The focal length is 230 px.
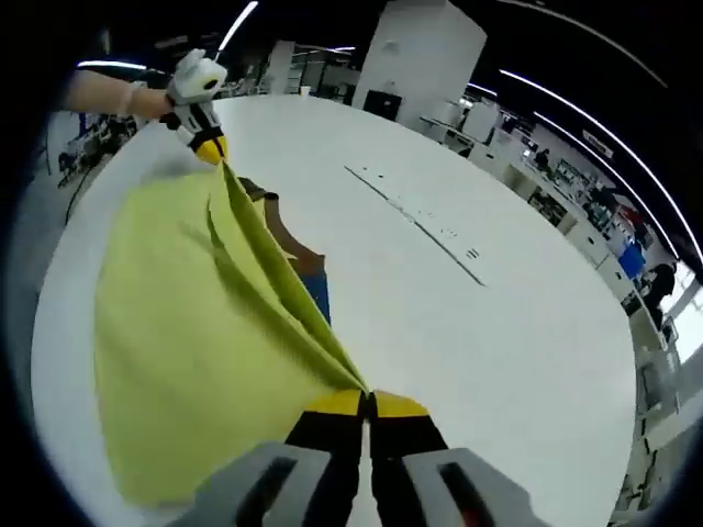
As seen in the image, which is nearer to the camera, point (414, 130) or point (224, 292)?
point (224, 292)

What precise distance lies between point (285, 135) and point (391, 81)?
242.8 centimetres

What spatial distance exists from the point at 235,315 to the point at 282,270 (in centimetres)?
5.0

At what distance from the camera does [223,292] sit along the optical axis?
5.88 inches

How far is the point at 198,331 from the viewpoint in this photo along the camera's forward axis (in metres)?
0.126

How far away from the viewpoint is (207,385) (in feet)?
0.322

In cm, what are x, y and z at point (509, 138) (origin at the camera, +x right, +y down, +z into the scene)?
(126.4, -123.0, 143.9)

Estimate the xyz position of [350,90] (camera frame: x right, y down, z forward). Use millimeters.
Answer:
(-174, -2707, 2485)

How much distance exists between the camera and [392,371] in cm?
14.9

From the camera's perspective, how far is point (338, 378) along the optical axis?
11.9cm

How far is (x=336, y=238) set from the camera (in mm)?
226

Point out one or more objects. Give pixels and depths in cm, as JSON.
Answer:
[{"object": "garment", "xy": [187, 328], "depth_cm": 11.5}]

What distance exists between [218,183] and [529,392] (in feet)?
1.369

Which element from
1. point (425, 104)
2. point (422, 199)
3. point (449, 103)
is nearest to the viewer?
point (422, 199)

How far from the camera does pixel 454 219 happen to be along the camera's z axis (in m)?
0.327

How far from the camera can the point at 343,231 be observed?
23.7 cm

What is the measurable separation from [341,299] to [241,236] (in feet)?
0.350

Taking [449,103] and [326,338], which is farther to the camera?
[449,103]
